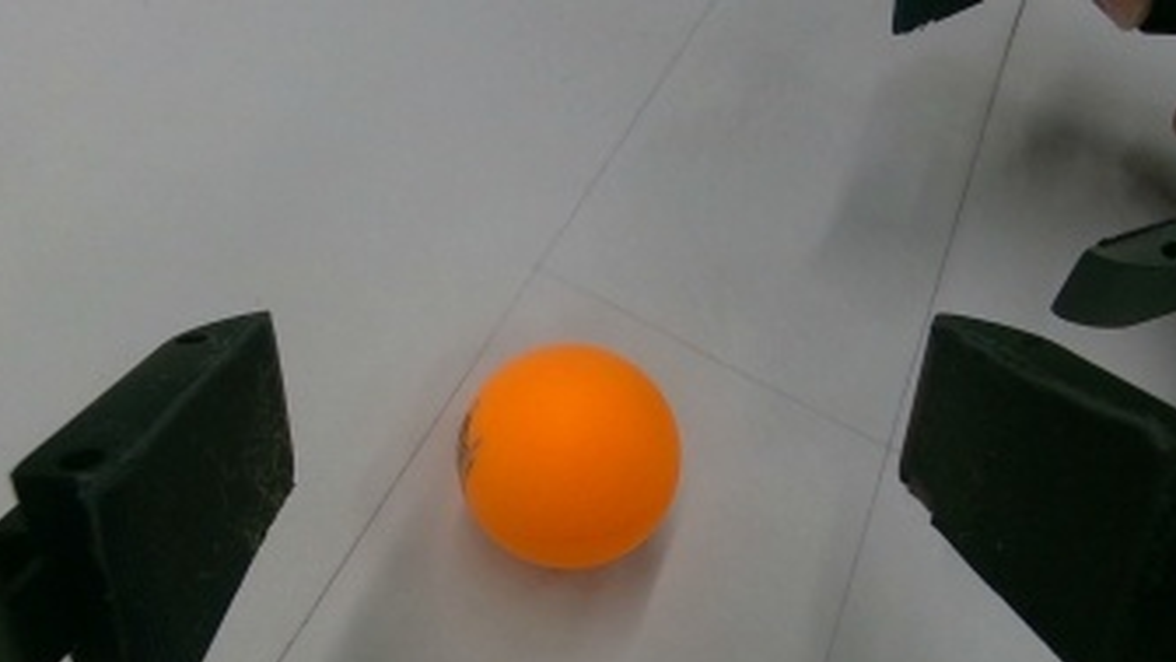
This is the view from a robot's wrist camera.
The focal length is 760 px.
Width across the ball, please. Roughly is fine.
The ball is approximately 4cm in width.
